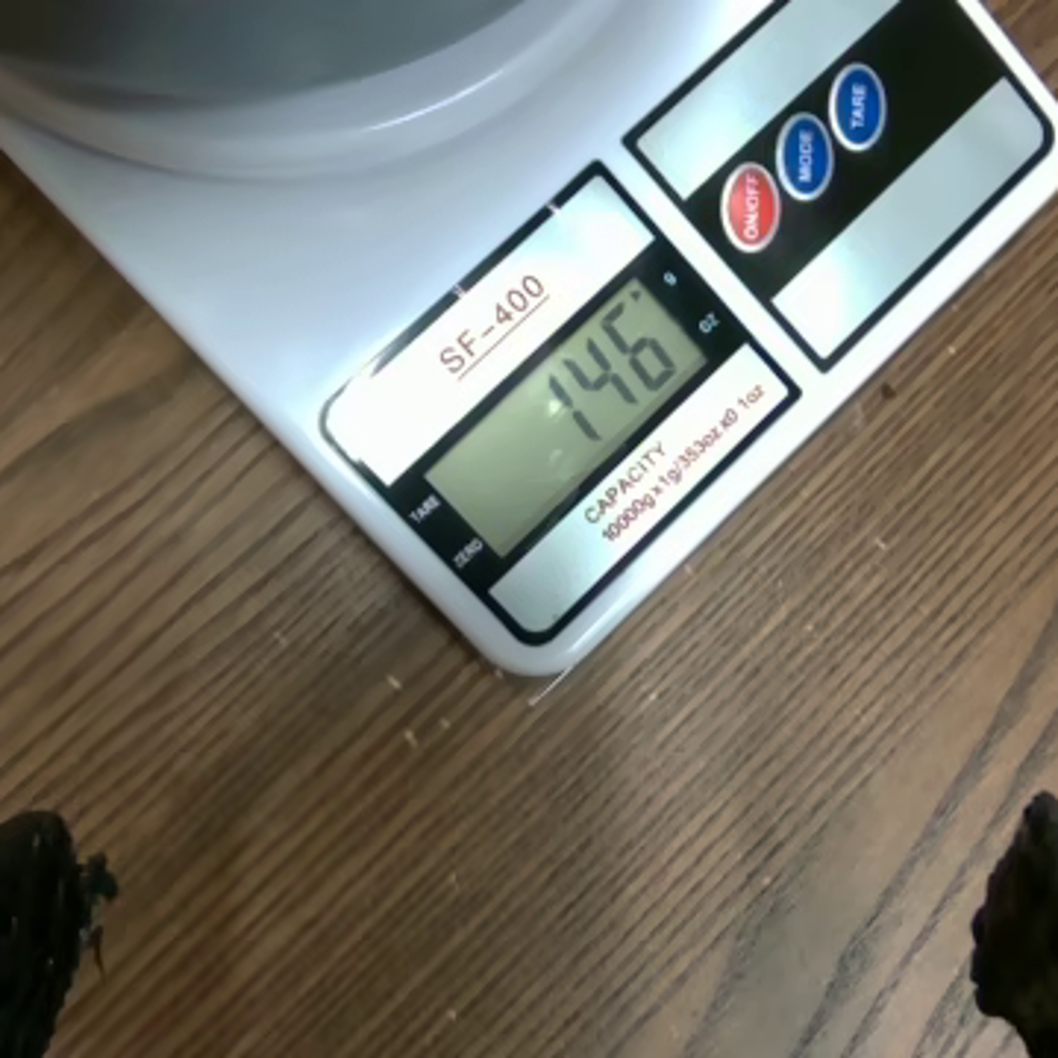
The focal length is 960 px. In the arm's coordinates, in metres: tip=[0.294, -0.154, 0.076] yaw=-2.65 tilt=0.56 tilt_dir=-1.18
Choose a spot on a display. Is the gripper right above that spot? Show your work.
Display: at (618, 368)
Where the gripper would land: (520, 755)
Offset right in the picture ≈ 0.015 m
Offset up in the picture ≈ 0.069 m
Picture right, in the arm's axes = (cos(yaw), sin(yaw)) = (cos(-2.65), sin(-2.65)) = (-0.882, -0.472)
Picture up, in the arm's axes = (-sin(yaw), cos(yaw)) = (0.472, -0.882)
Move = offset right × picture right + offset up × picture up = 0.015 × (-0.882, -0.472) + 0.069 × (0.472, -0.882) = (0.019, -0.068) m
Target = tip + move = (0.294, -0.154) + (0.019, -0.068) = (0.313, -0.222) m
Distance to move = √(0.019² + (-0.068)²) = 0.071 m
Lined up (within 0.02 m)? 0.071 ≥ 0.02, so no
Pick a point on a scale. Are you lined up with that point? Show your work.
Scale: at (545, 263)
Where the gripper would land: (520, 755)
Offset right in the picture ≈ 0.002 m
Offset up in the picture ≈ 0.086 m
Picture right, in the arm's axes = (cos(yaw), sin(yaw)) = (cos(-2.65), sin(-2.65)) = (-0.882, -0.472)
Picture up, in the arm's axes = (-sin(yaw), cos(yaw)) = (0.472, -0.882)
Move = offset right × picture right + offset up × picture up = 0.002 × (-0.882, -0.472) + 0.086 × (0.472, -0.882) = (0.039, -0.077) m
Target = tip + move = (0.294, -0.154) + (0.039, -0.077) = (0.333, -0.231) m
Distance to move = √(0.039² + (-0.077)²) = 0.086 m
Lined up (within 0.02 m)? 0.086 ≥ 0.02, so no
